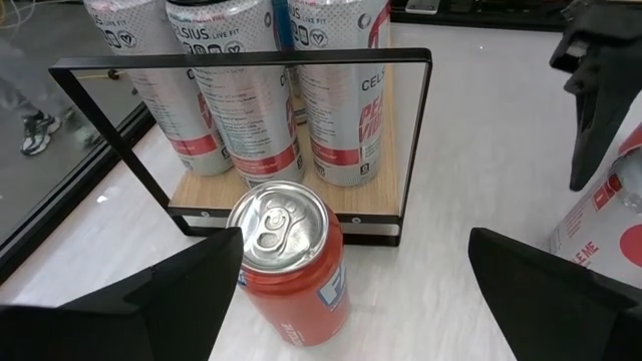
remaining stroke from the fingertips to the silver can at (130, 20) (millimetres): 108
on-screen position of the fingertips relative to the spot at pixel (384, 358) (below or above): above
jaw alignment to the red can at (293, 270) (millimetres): left 24 and down 33
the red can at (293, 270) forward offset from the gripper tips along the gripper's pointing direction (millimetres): 31
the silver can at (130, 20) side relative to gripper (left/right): left
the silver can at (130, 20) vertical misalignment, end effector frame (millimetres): up 81
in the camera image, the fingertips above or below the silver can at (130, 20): below
